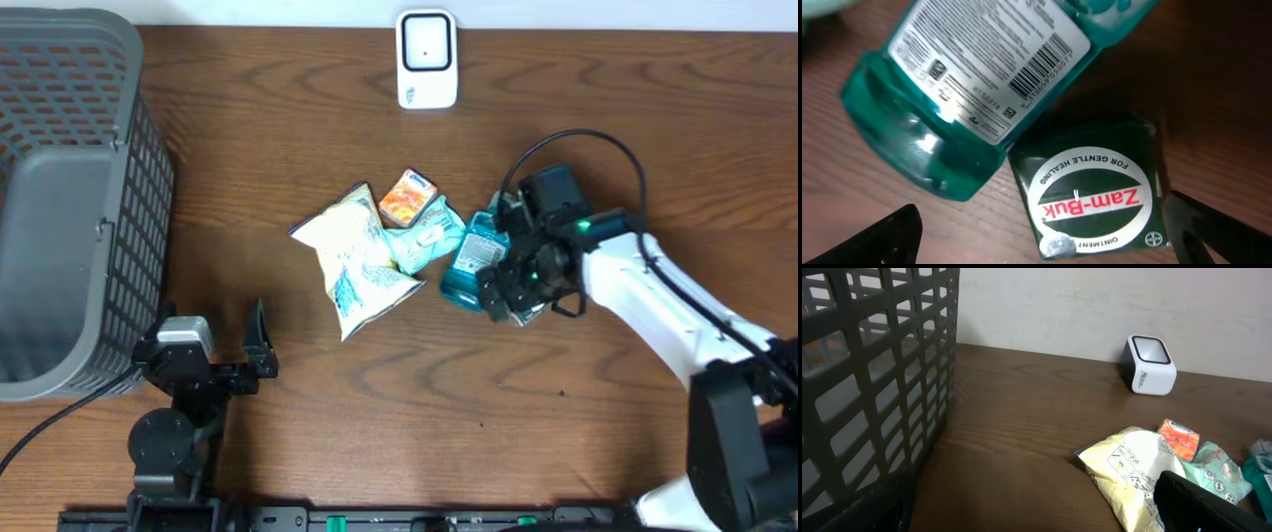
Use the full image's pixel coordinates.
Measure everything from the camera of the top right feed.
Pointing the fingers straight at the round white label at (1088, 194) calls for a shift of 0.02 m right and 0.00 m up.
